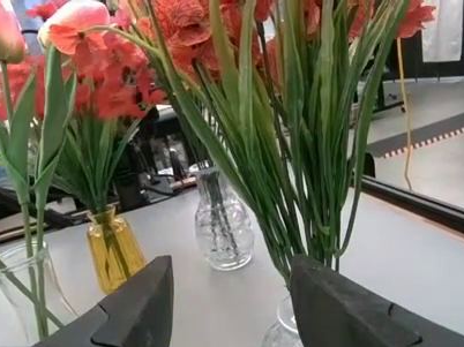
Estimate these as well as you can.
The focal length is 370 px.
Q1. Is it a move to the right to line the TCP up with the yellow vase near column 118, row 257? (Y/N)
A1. N

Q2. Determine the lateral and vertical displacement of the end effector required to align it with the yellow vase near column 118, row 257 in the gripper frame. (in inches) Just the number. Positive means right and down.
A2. (-4.3, 6.7)

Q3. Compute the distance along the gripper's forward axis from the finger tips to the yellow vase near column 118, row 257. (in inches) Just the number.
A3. 12.9

